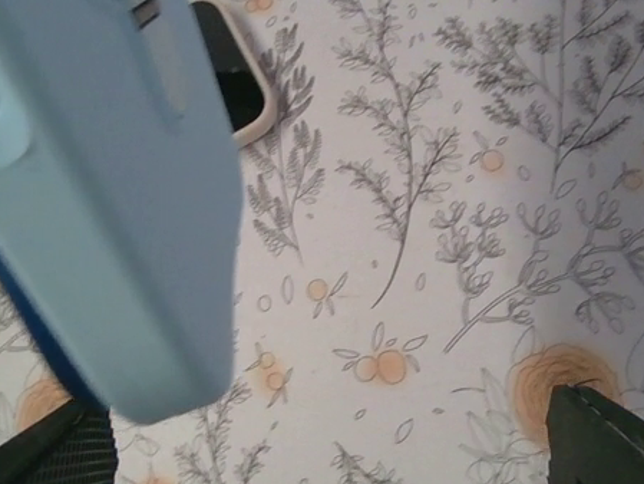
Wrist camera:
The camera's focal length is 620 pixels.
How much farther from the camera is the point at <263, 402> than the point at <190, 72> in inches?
Around 5.8 in deeper.
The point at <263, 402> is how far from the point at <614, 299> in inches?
5.6 in
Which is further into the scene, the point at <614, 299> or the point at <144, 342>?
My answer is the point at <614, 299>.
